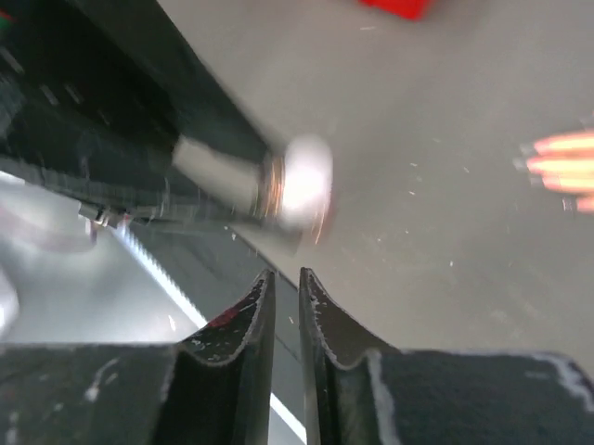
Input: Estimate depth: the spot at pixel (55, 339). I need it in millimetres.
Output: Approximately 563mm.
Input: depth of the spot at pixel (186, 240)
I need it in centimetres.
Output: Approximately 48.4cm.
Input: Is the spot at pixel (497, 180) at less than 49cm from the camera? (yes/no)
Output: Yes.
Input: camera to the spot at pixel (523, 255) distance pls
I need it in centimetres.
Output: Approximately 35.3cm.
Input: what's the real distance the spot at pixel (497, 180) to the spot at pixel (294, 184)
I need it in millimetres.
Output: Approximately 303mm.
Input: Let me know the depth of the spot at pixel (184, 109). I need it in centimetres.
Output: Approximately 14.0cm.
